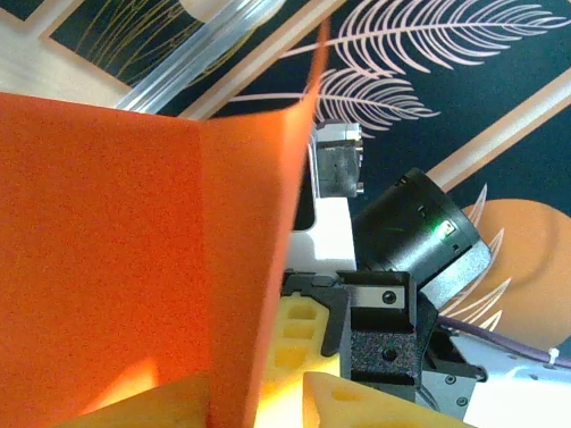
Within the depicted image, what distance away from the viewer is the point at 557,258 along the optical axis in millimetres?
682

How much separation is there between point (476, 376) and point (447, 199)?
4.46 inches

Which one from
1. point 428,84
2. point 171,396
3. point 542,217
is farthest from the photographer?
point 428,84

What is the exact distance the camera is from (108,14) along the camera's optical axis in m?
0.63

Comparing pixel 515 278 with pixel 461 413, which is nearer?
pixel 461 413

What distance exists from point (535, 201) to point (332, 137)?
61.9 cm

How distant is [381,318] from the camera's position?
0.20 metres

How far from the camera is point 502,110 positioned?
70.9 centimetres

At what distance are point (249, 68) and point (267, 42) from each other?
0.05m

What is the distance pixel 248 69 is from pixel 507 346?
0.64 metres

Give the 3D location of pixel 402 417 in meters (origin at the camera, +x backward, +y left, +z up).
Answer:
(-0.072, -0.019, -0.033)

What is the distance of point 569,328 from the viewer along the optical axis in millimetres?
671

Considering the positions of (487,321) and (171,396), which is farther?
(487,321)

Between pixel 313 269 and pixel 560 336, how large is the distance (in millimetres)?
626

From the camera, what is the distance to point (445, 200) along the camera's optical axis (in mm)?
257

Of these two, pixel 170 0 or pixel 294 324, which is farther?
pixel 170 0

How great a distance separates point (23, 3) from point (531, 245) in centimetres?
76.8

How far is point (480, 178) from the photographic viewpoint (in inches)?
28.01

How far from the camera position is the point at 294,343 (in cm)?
14.4

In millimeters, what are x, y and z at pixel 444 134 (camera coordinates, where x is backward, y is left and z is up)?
(-726, -248, 124)

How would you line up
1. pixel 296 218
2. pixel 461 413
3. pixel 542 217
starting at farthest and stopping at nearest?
pixel 542 217, pixel 461 413, pixel 296 218

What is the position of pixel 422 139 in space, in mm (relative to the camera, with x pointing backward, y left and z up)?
(-733, -217, 118)

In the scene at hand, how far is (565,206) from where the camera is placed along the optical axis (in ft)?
2.25
